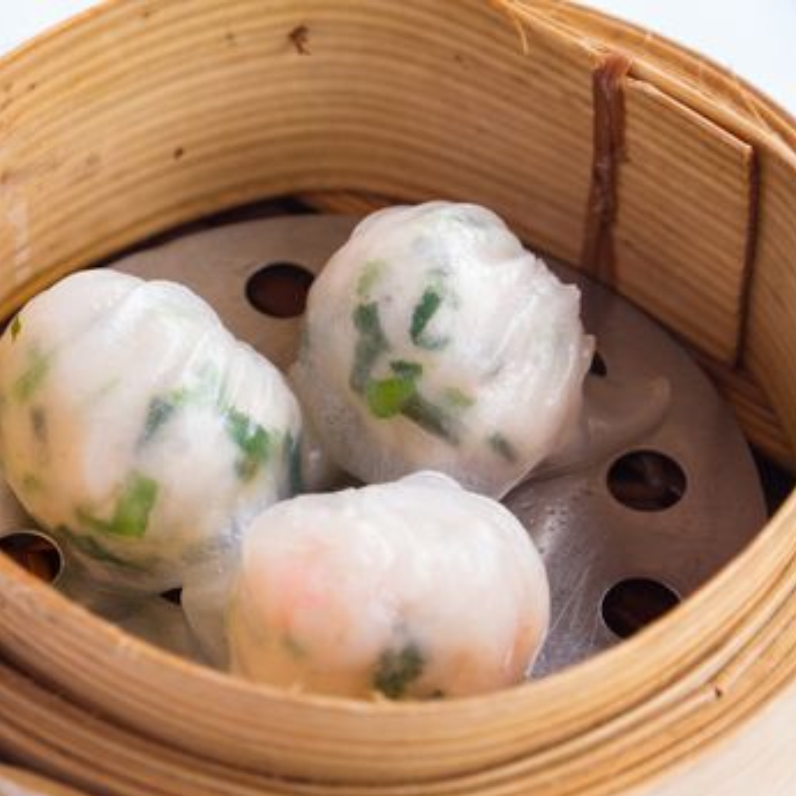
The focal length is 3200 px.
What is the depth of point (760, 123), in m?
0.482
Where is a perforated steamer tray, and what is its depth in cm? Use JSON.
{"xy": [575, 513], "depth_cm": 49.3}
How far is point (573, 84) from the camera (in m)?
0.496
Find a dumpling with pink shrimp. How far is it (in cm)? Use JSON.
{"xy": [388, 594], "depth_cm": 42.9}
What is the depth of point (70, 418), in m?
0.454
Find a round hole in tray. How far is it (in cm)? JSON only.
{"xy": [635, 605], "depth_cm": 48.4}
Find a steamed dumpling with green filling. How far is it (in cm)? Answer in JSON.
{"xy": [137, 427], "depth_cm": 45.2}
